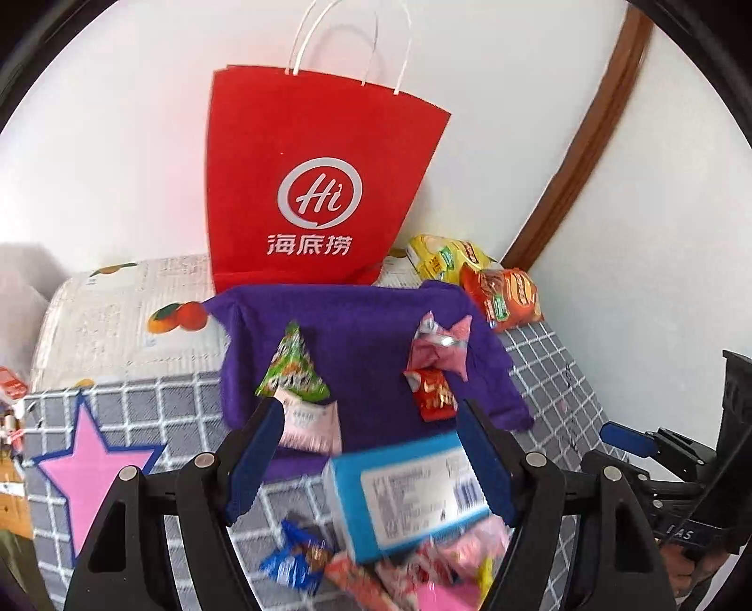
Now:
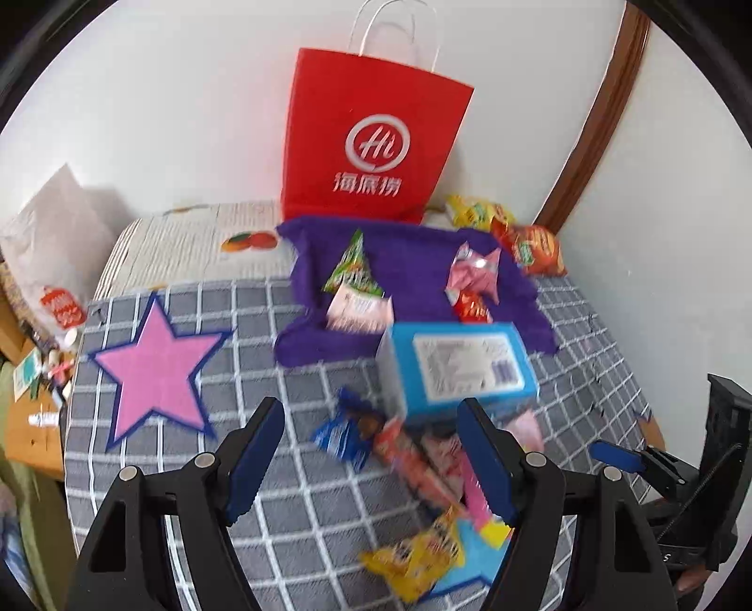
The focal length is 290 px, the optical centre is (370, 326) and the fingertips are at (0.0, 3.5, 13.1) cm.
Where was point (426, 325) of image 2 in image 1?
[377, 452]
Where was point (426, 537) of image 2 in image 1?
out of view
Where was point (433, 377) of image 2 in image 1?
[384, 518]
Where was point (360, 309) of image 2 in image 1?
[300, 422]
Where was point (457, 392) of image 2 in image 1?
[413, 531]
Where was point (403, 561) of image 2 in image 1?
out of view
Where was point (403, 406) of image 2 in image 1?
[351, 550]
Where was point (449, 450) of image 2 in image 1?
[405, 574]
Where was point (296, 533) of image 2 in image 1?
out of view
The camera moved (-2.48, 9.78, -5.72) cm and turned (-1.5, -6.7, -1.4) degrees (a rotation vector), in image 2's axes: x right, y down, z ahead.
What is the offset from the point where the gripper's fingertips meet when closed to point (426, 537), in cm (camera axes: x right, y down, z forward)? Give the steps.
Match in image 1: out of view, so can't triangulate
Depth ≈ 16.9 cm
Right of the camera ≈ 4.1 cm
Down from the camera ≈ 15.6 cm
From the fingertips = (right, down, depth) - fingertips = (4.1, 15.6, 16.9) - (0.0, 3.5, 13.1) = (4.1, 12.1, 3.8) cm
Would the fingertips close on that exact spot? no
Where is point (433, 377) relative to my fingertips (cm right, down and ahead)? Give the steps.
Match in image 1: (384, 518)
Lens distortion: too large to triangulate
Depth ≈ 24.1 cm
Right of the camera = (x - centre x) * depth / focal length = (433 - 370) * 24.1 / 290 = 5.2 cm
Down from the camera = (y - centre y) * depth / focal length = (377 - 326) * 24.1 / 290 = 4.2 cm
From the fingertips = (right, down, depth) - fingertips = (5.2, 4.2, 24.1) - (0.0, 3.5, 13.1) = (5.2, 0.7, 11.0) cm
Would the fingertips close on that exact spot? no
